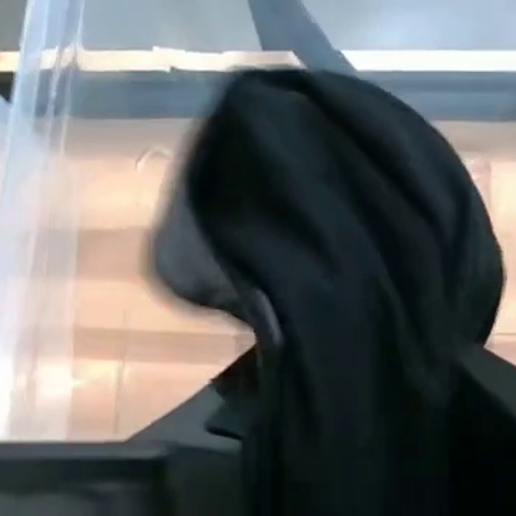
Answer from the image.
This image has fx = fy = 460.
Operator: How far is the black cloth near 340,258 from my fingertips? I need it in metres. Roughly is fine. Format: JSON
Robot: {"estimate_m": 0.03}
